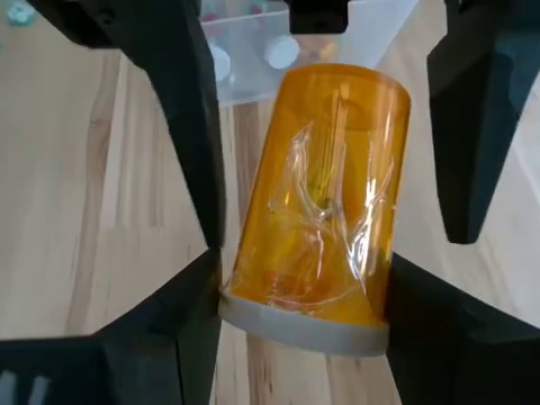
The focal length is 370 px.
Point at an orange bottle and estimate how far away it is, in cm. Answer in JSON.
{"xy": [305, 288], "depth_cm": 8.1}
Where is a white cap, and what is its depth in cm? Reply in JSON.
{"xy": [282, 50], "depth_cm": 23.7}
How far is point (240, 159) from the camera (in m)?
0.258
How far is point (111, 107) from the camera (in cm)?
26.5
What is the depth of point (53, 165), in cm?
24.0
